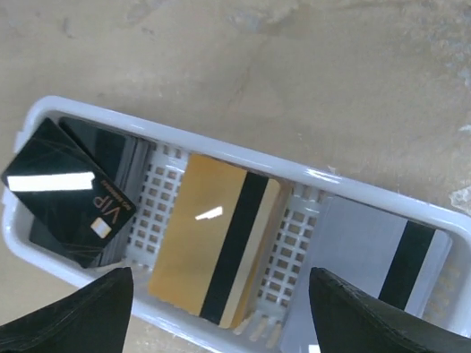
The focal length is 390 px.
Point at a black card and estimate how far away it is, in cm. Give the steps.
Position in the image: (72, 197)
Endpoints: (24, 146), (110, 240)
Span in the image = √((110 − 24)² + (240 − 146)²) = 127 px
Real span ≈ 8.4 cm
Distance = focal length × real span / span in the image = 390 × 8.4 / 127 = 25.8 cm
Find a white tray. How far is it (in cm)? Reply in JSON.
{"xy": [463, 299], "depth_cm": 16.9}
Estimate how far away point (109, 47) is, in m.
0.275
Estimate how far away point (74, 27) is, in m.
0.284
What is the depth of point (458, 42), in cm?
20.5
